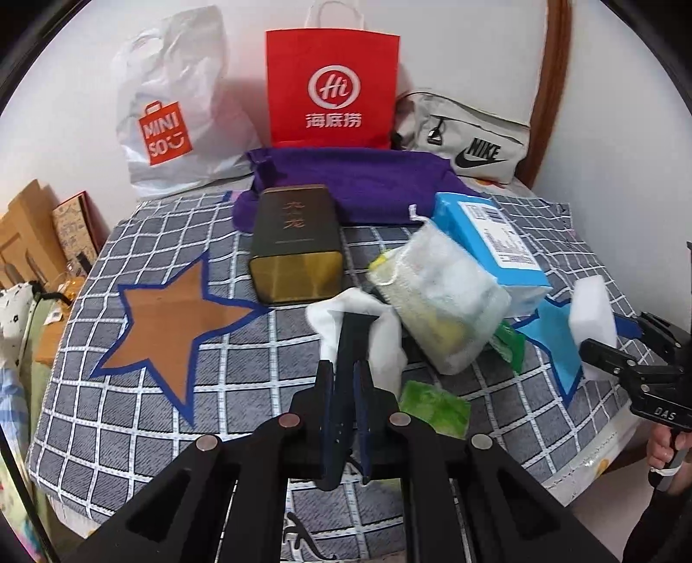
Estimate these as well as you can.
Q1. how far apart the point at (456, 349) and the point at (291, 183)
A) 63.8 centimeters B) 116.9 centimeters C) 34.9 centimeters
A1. C

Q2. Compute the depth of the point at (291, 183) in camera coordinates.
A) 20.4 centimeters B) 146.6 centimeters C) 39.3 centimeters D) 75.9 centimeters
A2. C

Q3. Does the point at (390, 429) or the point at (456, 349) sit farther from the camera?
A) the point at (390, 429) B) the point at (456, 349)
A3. B

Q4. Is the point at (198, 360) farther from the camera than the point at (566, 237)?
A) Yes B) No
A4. B

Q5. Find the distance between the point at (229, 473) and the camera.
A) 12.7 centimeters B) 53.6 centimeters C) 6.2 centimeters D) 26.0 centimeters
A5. C

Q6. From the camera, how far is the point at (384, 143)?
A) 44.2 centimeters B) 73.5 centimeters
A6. A

